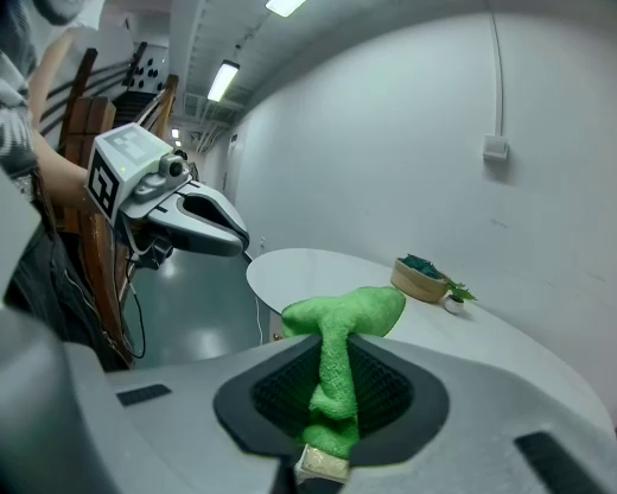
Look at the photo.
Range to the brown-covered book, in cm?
I don't see the brown-covered book anywhere in the frame.
Determine whether the bunched green microfibre cloth is positioned at a distance of less than 28 centimetres from the camera. Return a boolean.
true
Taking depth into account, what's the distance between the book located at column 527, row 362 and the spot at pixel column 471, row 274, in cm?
No book in view, so I can't say.
